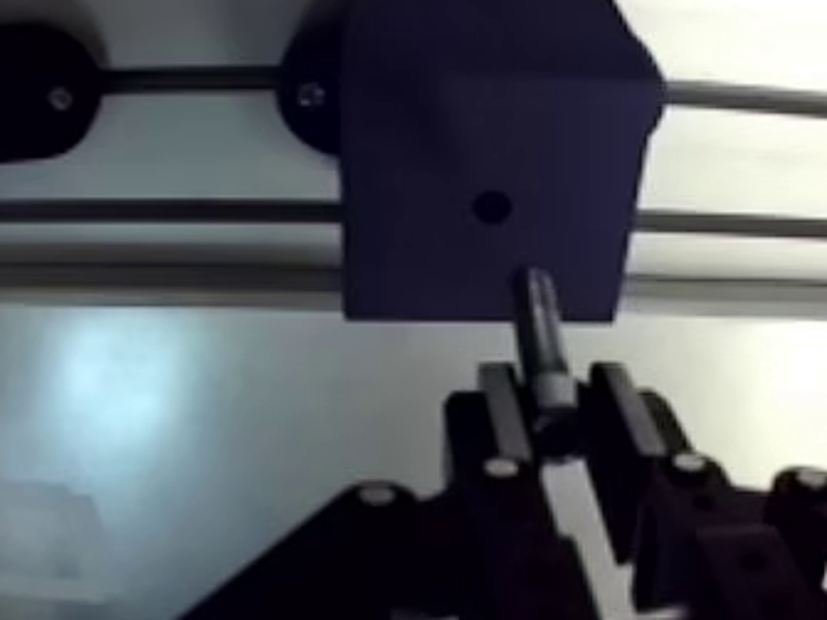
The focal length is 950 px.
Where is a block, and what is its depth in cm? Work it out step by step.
Location: (480, 80)
Opposite edges: (339, 145), (645, 145)
Apparent span = 645 - 339 = 306 px
True span ≈ 7.4 cm
Depth = focal length * true span / apparent span = 950 * 7.4 / 306 = 23.0 cm
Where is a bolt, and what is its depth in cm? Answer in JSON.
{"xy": [541, 337], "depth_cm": 18.7}
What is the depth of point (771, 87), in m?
0.283
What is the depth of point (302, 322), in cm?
33.8
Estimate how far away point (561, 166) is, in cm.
22.6
